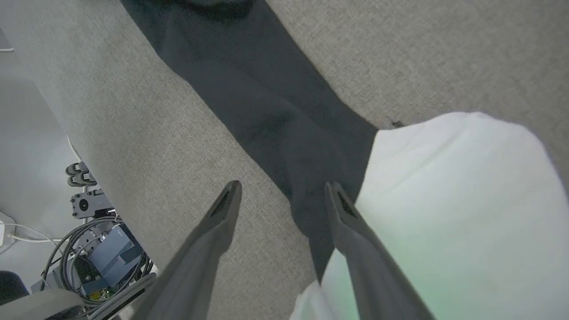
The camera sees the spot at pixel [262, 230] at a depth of 143 mm.
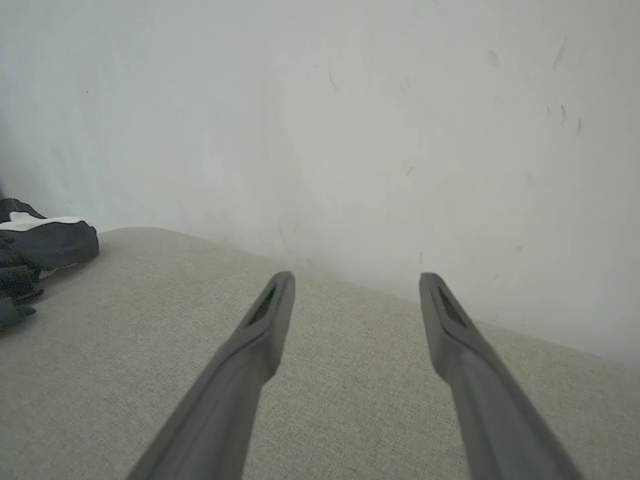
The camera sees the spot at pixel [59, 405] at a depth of 251 mm.
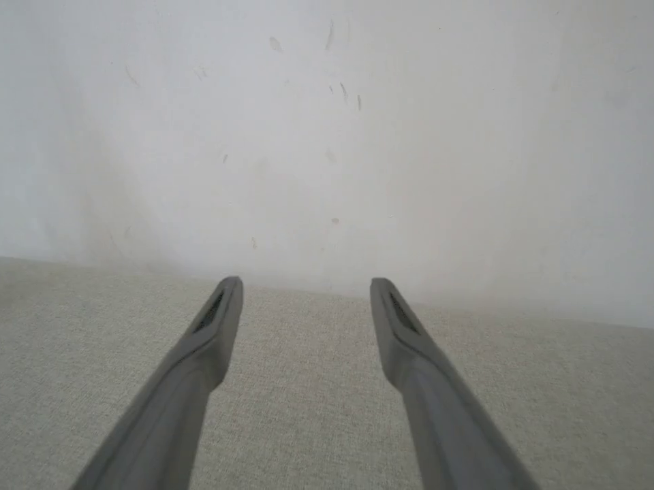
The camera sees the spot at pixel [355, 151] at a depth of 413 mm.
